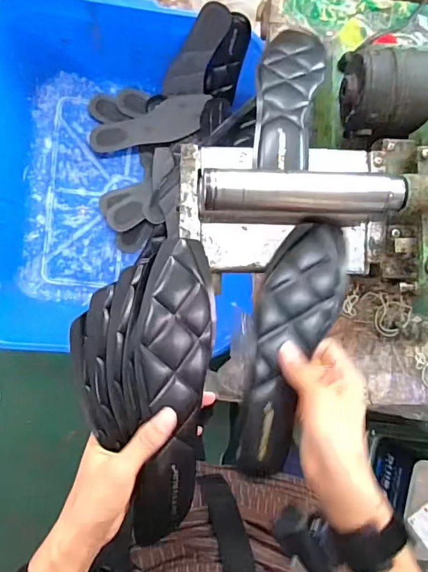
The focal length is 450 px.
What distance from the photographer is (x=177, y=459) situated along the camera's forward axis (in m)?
0.364

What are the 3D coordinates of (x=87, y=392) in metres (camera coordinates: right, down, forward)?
(-0.095, 0.080, 0.334)

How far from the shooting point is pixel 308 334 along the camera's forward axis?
0.417m

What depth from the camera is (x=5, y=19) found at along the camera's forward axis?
74.5 centimetres

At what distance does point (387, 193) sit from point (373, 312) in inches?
12.03

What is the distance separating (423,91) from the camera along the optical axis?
47.3 cm

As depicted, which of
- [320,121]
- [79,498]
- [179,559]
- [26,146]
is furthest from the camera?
[26,146]

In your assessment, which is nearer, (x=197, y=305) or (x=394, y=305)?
(x=197, y=305)

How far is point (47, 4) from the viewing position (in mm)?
758

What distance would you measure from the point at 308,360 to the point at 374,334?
0.299 meters

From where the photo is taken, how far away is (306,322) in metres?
0.417

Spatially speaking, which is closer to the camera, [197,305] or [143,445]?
[143,445]

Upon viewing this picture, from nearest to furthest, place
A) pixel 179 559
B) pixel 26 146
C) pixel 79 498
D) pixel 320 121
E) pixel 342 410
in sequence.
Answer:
pixel 79 498, pixel 342 410, pixel 179 559, pixel 320 121, pixel 26 146

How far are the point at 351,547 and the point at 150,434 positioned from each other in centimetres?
17.7

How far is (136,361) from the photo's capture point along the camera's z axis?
338 mm

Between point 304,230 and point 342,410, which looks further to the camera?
point 304,230

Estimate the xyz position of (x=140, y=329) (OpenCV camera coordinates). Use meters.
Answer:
(-0.056, 0.033, 0.338)

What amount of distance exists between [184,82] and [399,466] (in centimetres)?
100.7

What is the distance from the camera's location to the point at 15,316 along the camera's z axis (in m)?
0.809

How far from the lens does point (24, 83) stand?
84.1 centimetres

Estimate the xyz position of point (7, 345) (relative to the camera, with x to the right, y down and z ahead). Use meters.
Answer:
(-0.356, 0.103, 0.769)

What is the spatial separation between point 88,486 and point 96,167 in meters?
0.716

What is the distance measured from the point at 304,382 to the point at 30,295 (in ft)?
2.140
